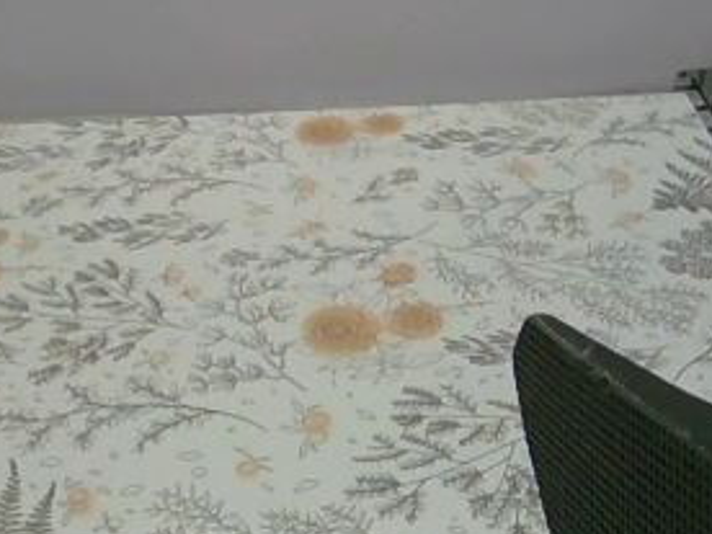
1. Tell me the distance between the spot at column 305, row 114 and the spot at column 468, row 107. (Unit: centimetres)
11.4
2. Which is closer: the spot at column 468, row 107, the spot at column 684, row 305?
spot at column 684, row 305
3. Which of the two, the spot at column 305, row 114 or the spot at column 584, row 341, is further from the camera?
spot at column 305, row 114
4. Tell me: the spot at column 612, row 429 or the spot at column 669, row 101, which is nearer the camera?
spot at column 612, row 429
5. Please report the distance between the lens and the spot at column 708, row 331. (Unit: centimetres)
54.2
